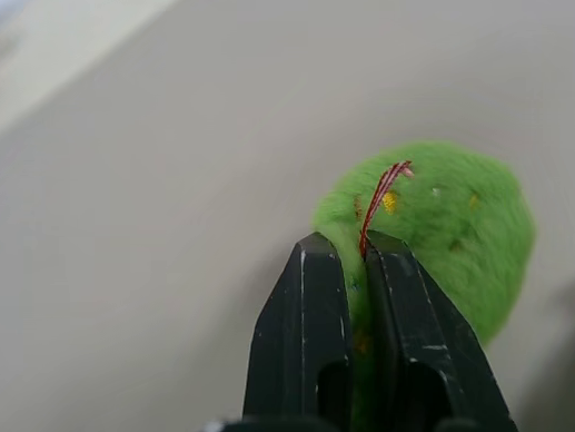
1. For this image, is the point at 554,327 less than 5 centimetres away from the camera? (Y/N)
N
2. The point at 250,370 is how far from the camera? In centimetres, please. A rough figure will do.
6
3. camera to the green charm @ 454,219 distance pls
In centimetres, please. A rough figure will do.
10
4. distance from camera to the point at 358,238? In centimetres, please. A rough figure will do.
10
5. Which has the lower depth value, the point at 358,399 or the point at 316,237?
point at 358,399
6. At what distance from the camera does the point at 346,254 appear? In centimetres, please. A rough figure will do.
9
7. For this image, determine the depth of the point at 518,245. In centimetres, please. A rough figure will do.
11
